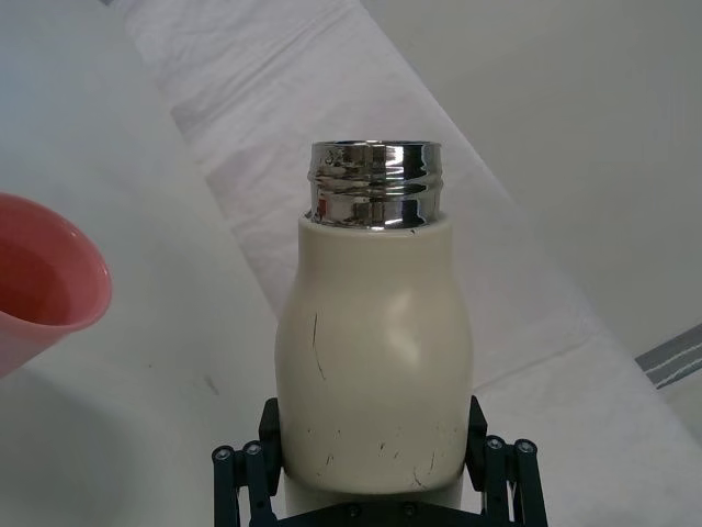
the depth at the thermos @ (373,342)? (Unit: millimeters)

Somewhere near 124 mm.

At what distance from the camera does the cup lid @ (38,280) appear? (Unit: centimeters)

About 20.5 cm.

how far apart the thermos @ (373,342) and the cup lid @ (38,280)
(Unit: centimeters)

It's about 17.8 cm.

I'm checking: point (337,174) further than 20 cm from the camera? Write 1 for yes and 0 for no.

0

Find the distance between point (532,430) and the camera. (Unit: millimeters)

The camera is 466 mm from point (532,430).

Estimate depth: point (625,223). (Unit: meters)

I'd estimate 0.674 m.

